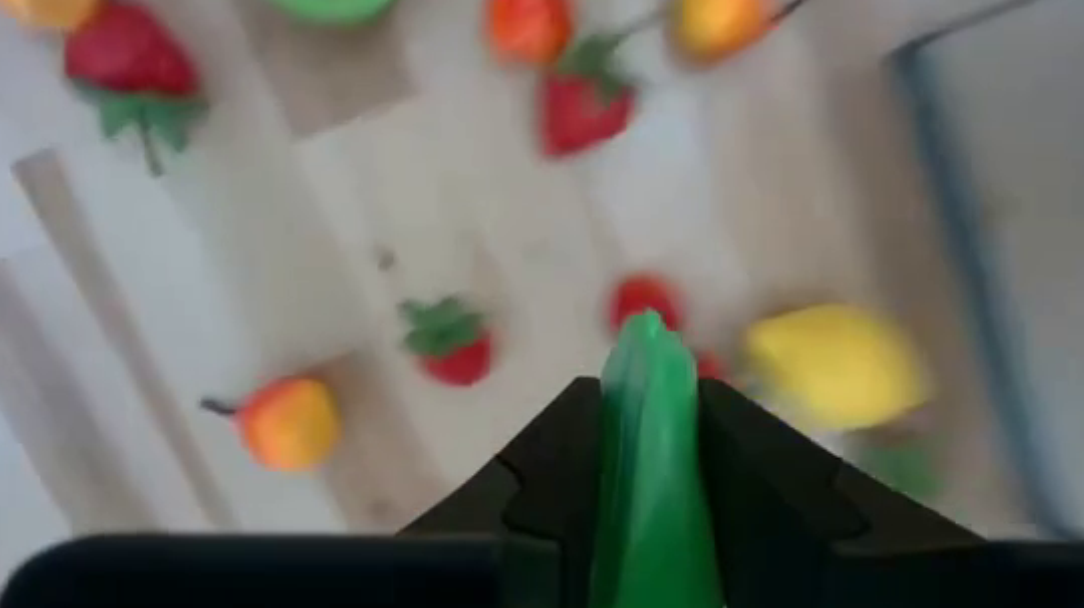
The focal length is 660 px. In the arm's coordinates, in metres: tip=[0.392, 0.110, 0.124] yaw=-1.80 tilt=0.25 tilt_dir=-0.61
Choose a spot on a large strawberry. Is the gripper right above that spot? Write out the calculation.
Large strawberry: at (129, 67)
Going straight down, the gripper lands at: (650, 406)
Offset right in the image ~ -0.133 m
Offset up in the image ~ 0.075 m
Image right, in the arm's axes = (cos(yaw), sin(yaw)) = (cos(-1.80), sin(-1.80)) = (-0.227, -0.974)
Image up, in the arm's axes = (-sin(yaw), cos(yaw)) = (0.974, -0.227)
Move = offset right * image right + offset up * image up = -0.133 * (-0.227, -0.974) + 0.075 * (0.974, -0.227) = (0.103, 0.113) m
Target = tip + move = (0.392, 0.110) + (0.103, 0.113) = (0.495, 0.223) m
Length of the move = sqrt(0.103**2 + 0.113**2) = 0.153 m
Lined up (within 0.02 m)? 0.153 >= 0.02, so no
